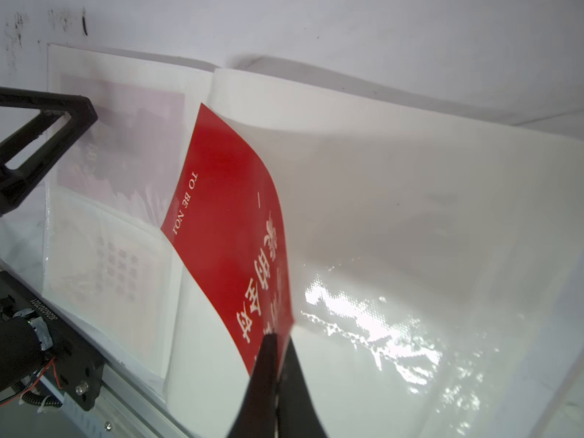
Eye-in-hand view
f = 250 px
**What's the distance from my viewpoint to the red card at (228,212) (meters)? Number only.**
0.154

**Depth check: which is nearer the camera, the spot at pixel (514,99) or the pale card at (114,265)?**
spot at pixel (514,99)

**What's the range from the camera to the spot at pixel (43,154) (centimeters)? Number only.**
13.9

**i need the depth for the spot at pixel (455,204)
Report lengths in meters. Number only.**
0.126

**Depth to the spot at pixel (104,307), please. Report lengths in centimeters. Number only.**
22.5

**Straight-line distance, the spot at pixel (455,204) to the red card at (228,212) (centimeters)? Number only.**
12.4

